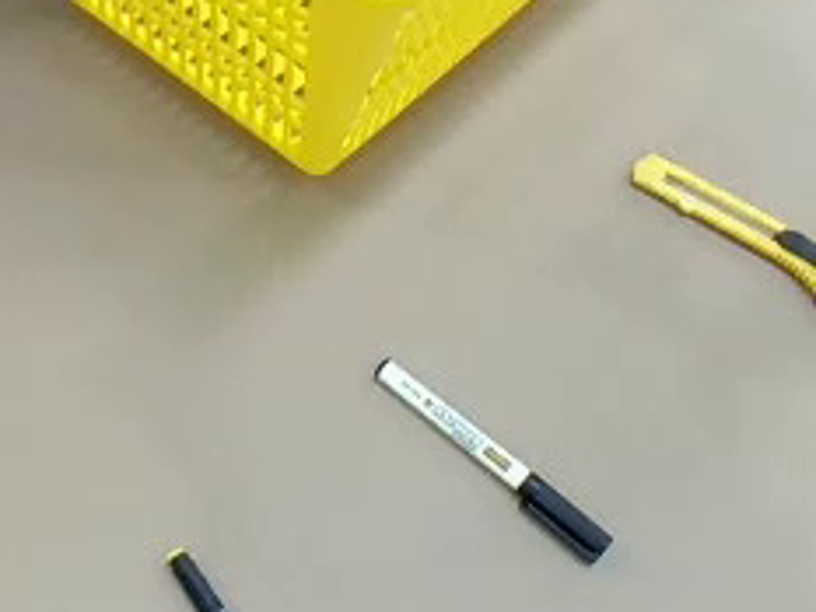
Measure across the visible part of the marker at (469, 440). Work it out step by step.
True size ~ 13.7 cm
Endpoints: (380, 365), (602, 552)
Size in the image = sqrt((602 - 380)**2 + (552 - 365)**2) = 290 px
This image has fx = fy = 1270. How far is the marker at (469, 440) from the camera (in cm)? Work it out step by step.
Depth = focal length * true size / size in the image = 1270 * 13.7 / 290 = 60.0 cm
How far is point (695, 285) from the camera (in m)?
0.65
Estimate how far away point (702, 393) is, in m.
0.62
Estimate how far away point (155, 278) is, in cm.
61.6
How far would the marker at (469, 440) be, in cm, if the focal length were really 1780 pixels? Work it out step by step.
Depth = focal length * true size / size in the image = 1780 * 13.7 / 290 = 84.1 cm
